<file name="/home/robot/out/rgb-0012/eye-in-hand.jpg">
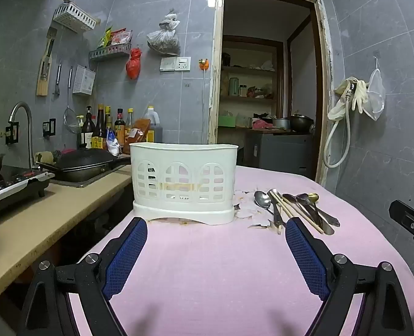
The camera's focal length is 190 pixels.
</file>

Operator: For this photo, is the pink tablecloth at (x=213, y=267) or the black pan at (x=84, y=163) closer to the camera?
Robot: pink tablecloth
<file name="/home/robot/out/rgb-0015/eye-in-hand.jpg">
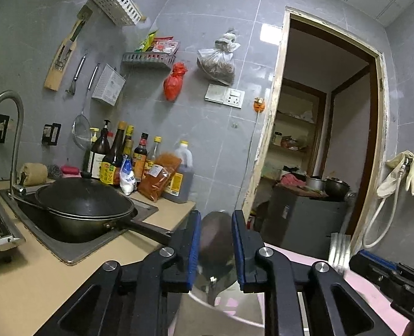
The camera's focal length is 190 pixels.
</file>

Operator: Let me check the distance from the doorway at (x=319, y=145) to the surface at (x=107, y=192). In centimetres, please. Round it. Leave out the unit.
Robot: 213
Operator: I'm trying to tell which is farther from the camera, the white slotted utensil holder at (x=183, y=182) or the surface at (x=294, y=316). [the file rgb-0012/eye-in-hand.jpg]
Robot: white slotted utensil holder at (x=183, y=182)
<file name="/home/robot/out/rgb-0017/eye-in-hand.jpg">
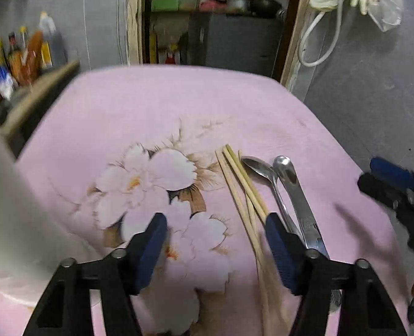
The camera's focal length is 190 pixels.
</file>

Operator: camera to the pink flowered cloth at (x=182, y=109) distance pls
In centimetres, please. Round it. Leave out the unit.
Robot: 24
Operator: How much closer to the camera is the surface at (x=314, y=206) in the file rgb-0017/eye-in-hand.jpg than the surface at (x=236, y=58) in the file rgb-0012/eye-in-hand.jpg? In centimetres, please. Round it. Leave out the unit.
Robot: 196
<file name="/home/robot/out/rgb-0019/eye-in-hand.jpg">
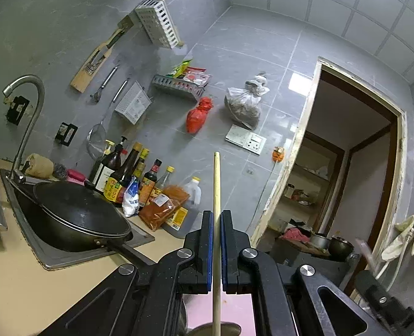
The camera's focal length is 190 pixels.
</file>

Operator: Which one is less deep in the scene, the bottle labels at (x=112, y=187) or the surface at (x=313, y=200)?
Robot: bottle labels at (x=112, y=187)
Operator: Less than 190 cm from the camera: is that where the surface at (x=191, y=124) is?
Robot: Yes
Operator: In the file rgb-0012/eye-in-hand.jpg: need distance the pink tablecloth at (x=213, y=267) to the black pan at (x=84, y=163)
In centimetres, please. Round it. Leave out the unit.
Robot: 56
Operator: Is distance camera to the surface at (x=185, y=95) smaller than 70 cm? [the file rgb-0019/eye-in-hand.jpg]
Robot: No
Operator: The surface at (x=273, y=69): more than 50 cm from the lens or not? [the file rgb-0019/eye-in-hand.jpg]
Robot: Yes
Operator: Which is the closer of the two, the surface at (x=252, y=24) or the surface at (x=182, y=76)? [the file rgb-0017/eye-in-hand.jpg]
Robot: surface at (x=182, y=76)
